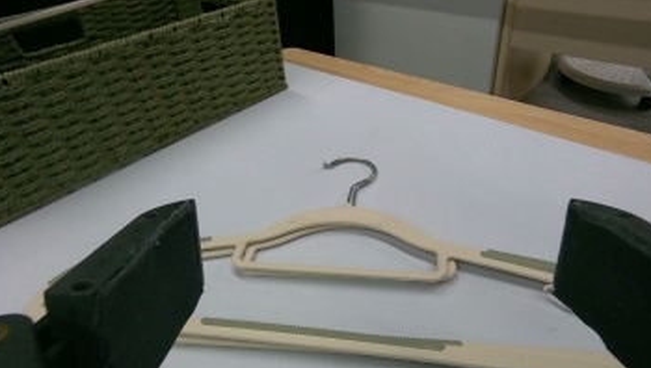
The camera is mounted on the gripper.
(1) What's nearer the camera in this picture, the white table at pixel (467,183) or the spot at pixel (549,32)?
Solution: the white table at pixel (467,183)
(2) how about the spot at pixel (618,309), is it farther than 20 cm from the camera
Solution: no
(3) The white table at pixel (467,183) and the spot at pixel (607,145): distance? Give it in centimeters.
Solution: 18.2 cm
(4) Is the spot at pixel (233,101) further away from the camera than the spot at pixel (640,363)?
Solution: yes
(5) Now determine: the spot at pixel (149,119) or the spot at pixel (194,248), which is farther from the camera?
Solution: the spot at pixel (149,119)
